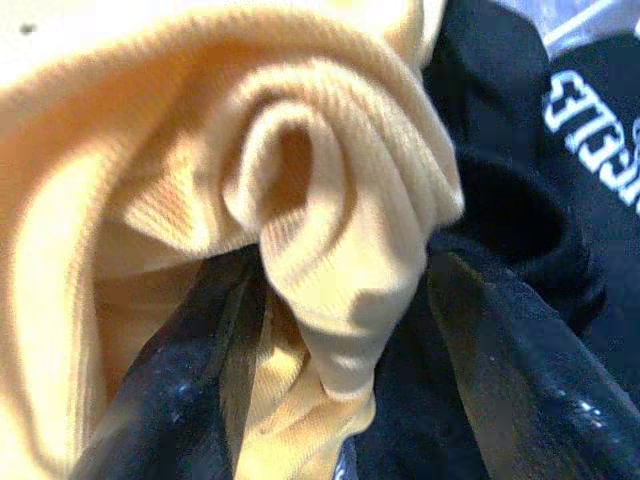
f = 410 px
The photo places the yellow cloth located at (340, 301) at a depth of 7.2 centimeters.
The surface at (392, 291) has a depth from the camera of 7.1 centimeters.
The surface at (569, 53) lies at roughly 20.4 centimeters from the camera.
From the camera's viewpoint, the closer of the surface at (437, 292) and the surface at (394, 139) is the surface at (394, 139).
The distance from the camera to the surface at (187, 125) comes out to 6.2 centimeters.
